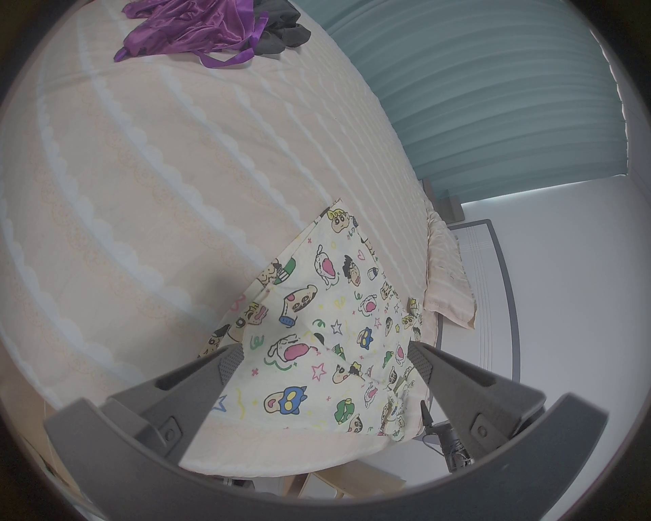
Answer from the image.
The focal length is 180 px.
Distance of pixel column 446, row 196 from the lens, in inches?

approximately 56.4 inches

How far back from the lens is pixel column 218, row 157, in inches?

approximately 6.1 inches

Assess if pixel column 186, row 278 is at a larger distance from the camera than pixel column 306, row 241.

no

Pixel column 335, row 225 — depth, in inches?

approximately 11.0 inches

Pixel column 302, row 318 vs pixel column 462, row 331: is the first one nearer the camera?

yes

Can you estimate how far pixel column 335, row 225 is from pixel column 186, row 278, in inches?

approximately 8.5 inches

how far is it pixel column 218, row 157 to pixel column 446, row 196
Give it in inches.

approximately 74.6 inches

